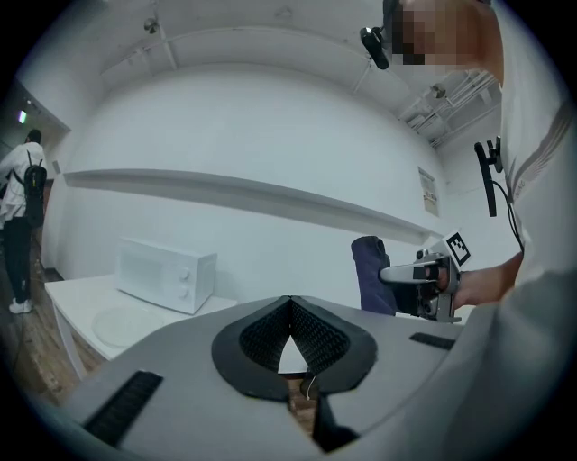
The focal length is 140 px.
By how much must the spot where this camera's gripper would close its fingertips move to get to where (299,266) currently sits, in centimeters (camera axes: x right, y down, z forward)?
(6.6, 20.3, 83.3)

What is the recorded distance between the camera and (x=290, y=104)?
93.9cm

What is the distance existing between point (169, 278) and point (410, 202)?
1.85 meters

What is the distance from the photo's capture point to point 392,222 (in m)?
1.12

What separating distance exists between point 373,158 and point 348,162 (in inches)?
12.82

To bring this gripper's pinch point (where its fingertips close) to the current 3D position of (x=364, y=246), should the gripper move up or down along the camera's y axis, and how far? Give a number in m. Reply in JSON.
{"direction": "up", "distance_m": 0.025}

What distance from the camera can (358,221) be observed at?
1.08 meters

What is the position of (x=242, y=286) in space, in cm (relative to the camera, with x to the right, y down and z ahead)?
(-31.3, 38.5, 85.4)

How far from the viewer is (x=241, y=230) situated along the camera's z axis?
905mm

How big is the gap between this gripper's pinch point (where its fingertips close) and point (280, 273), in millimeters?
842

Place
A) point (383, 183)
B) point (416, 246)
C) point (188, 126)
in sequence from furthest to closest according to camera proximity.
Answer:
point (416, 246)
point (383, 183)
point (188, 126)

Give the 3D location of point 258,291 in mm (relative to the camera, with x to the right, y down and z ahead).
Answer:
(-211, 419, 869)

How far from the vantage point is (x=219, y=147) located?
78.2cm

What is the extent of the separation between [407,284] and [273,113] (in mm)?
1291

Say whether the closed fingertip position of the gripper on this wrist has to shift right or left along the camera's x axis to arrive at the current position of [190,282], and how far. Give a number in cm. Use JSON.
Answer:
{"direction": "left", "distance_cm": 39.5}

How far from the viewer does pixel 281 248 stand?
937 millimetres

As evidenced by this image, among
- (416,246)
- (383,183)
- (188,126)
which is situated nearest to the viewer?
(188,126)

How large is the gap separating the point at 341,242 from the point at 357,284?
383 mm

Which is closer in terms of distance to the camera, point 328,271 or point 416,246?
point 328,271

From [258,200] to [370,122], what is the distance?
1481mm

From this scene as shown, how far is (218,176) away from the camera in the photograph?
76.8cm

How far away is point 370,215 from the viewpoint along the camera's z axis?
3.494 feet

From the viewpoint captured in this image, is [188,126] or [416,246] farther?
[416,246]

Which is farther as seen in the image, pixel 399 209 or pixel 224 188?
pixel 399 209

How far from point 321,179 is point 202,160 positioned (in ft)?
2.65

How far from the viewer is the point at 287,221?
0.97 m

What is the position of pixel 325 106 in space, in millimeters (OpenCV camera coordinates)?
(350, -1183, 1014)
